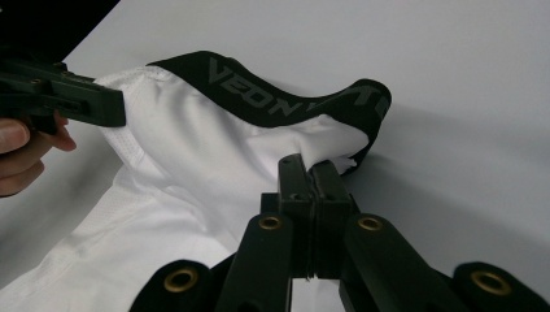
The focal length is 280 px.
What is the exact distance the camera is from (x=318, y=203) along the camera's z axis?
7.6cm

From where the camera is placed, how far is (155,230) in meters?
0.203

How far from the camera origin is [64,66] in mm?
195

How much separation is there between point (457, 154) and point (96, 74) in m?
0.442

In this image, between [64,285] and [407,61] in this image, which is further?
[64,285]

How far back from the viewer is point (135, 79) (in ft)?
0.529

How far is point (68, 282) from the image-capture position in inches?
8.24

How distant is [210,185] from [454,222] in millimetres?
111

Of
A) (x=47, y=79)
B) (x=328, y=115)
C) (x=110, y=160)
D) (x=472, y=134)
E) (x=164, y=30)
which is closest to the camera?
(x=328, y=115)

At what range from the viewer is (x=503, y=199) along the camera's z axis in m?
0.125

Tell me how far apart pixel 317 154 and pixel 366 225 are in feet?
0.108

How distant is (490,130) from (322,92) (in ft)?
0.330

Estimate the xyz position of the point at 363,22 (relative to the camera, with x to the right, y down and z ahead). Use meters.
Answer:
(0.071, -0.106, 0.224)

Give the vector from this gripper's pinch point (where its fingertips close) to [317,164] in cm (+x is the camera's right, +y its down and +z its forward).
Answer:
(0.6, -0.4, -1.6)

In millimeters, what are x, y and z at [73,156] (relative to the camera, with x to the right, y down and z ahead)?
(-222, 1, 308)

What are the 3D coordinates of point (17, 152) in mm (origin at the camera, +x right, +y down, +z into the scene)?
(-181, -2, 197)

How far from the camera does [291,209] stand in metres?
0.076

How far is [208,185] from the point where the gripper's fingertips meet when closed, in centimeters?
3.7

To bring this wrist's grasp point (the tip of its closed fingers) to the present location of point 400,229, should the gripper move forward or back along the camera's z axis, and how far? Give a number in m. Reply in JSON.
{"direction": "forward", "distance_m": 0.024}

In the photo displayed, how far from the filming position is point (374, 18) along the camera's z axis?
22.2cm

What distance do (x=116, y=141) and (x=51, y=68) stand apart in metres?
0.065

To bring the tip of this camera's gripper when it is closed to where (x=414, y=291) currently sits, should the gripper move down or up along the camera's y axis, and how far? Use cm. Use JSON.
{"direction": "down", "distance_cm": 1.7}

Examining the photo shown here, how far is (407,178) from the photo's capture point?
0.147 m

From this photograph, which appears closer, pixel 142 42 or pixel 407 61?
pixel 407 61

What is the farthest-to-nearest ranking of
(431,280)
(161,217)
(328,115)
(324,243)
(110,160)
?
(110,160) > (161,217) > (328,115) > (324,243) > (431,280)

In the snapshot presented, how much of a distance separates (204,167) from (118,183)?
16.1 centimetres

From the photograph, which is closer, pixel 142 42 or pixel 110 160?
pixel 110 160
